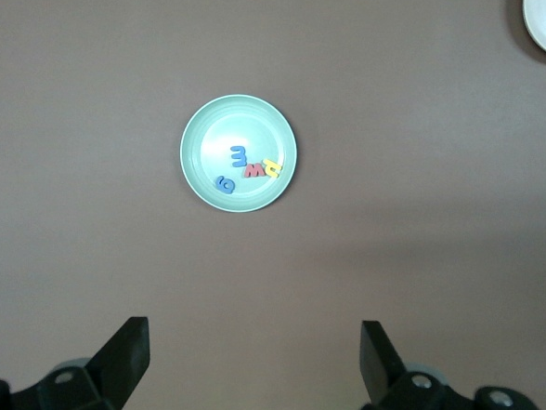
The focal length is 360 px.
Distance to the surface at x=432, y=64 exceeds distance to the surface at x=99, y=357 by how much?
489 mm.

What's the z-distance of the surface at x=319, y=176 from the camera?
640 mm.

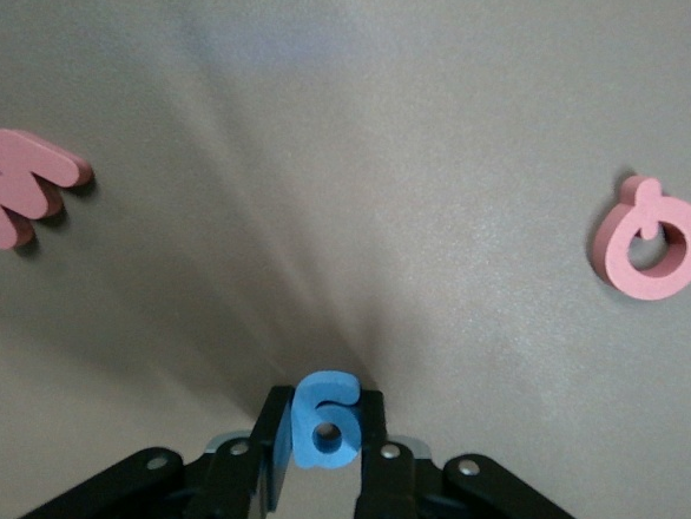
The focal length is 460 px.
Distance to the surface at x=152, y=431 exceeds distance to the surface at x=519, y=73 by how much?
27 mm.

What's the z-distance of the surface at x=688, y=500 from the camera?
170 mm.

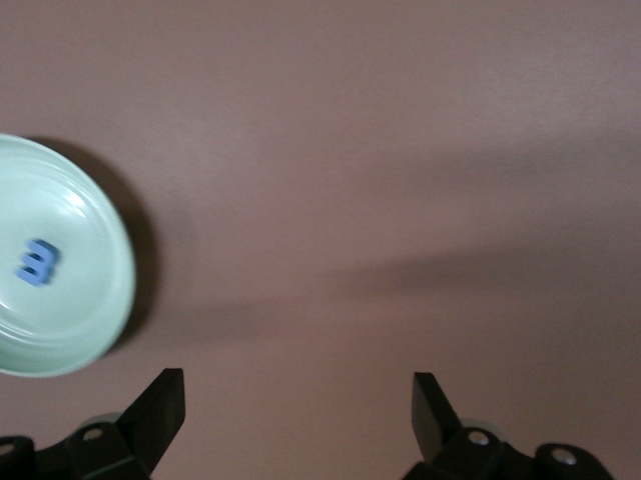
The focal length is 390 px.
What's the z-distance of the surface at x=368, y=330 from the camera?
329 mm.

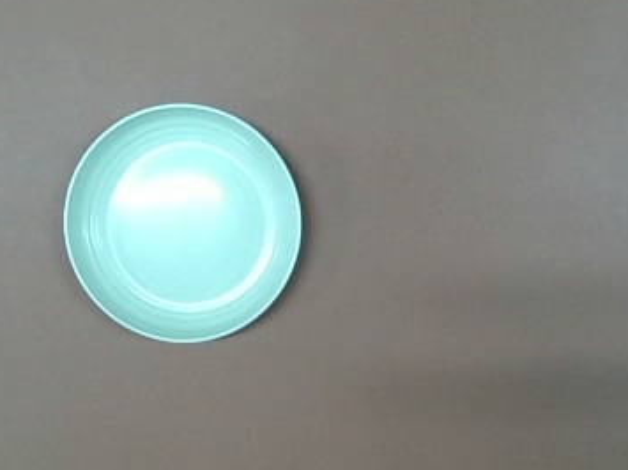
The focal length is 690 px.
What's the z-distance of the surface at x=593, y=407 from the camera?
604 mm.

